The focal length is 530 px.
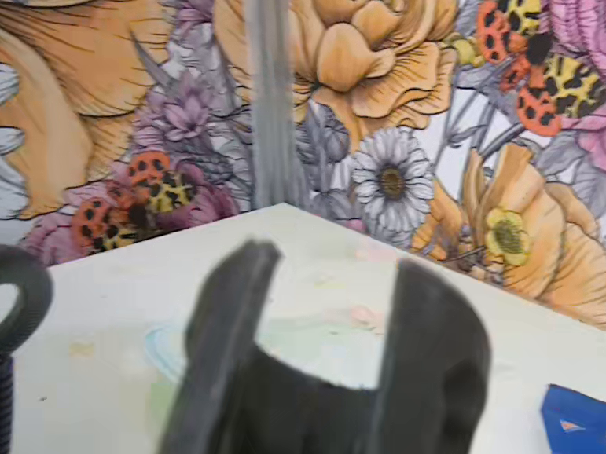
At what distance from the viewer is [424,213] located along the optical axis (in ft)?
2.083

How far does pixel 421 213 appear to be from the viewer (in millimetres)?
639

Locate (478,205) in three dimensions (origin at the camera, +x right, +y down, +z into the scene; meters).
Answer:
(0.197, -0.023, 0.577)

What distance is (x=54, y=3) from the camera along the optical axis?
591 mm

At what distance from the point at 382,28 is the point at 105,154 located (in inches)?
12.70

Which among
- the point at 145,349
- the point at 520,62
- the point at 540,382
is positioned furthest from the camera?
the point at 520,62

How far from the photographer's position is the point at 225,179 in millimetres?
755

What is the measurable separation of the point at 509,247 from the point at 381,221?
7.19 inches

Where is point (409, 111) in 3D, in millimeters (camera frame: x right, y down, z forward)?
(126, -120, 622)

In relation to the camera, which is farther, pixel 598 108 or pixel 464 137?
pixel 464 137

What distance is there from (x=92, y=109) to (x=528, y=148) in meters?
0.445

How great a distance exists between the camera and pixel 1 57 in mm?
571

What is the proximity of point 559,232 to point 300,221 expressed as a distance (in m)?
0.326

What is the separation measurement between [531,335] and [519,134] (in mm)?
195

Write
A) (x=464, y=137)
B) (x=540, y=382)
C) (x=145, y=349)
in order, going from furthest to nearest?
1. (x=464, y=137)
2. (x=145, y=349)
3. (x=540, y=382)

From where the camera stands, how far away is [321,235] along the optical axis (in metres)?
0.670

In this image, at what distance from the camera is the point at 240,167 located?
30.26 inches

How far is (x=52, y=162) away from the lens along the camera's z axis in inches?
24.14

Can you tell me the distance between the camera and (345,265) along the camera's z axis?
0.595 meters

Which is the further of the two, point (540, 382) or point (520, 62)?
point (520, 62)

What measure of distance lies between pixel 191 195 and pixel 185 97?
10.7 centimetres

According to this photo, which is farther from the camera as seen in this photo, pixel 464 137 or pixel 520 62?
pixel 464 137

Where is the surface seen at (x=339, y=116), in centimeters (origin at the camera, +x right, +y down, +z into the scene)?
(5.4, -12.5, 70.2)
